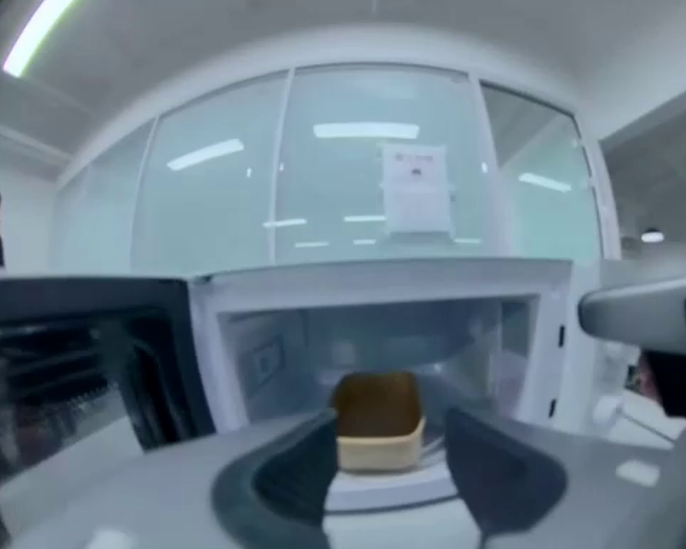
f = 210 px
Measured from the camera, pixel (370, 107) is 1011 millimetres away.
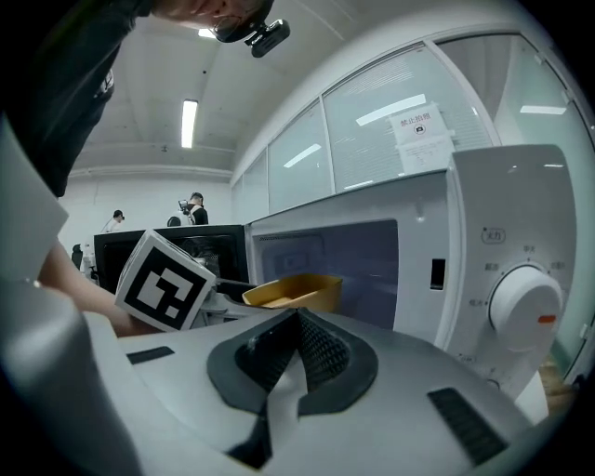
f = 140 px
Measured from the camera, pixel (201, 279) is 106 millimetres away.
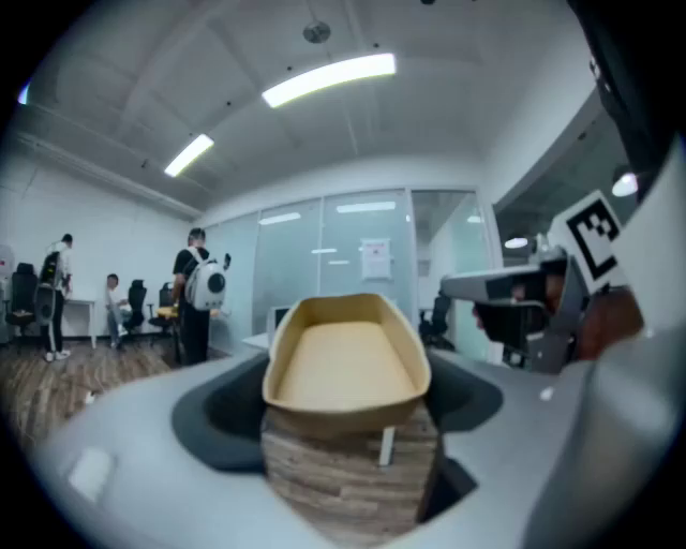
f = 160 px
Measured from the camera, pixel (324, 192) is 2032 millimetres away.
